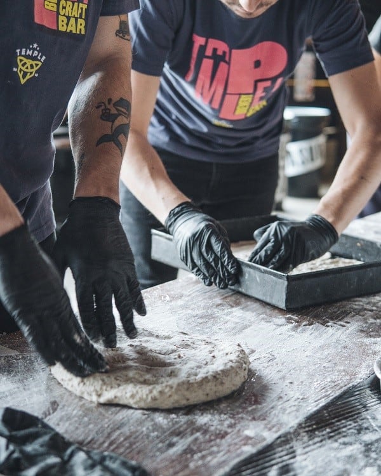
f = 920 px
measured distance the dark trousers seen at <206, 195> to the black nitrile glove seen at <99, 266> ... 2.5 ft
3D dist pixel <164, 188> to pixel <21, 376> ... 2.0 ft
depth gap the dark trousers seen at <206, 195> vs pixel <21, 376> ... 2.5 ft
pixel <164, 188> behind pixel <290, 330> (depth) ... 1.0 ft
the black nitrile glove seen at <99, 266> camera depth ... 4.5 ft
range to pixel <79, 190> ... 4.9 ft
